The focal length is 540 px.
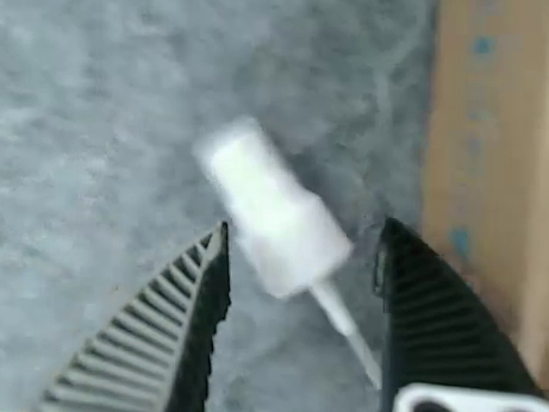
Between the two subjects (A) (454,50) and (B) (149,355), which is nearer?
(B) (149,355)

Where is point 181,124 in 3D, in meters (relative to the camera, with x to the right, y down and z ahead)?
(-0.023, -0.020, 0.135)

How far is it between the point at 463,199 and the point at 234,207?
52 mm

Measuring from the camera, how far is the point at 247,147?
0.404 feet

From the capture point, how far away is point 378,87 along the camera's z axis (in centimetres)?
13.6

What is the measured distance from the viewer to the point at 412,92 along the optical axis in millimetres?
137

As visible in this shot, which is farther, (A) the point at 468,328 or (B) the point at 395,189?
(B) the point at 395,189

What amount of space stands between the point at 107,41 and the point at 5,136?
34mm

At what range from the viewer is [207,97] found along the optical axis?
13.3cm

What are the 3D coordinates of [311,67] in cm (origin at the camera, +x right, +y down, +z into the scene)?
(0.9, -3.4, 13.3)

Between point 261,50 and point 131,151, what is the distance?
4.1 cm

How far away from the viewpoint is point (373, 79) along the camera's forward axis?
0.135 metres

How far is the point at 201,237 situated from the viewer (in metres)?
0.123

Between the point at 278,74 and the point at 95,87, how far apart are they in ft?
0.146

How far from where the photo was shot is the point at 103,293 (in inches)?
5.62

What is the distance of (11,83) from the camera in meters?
0.129
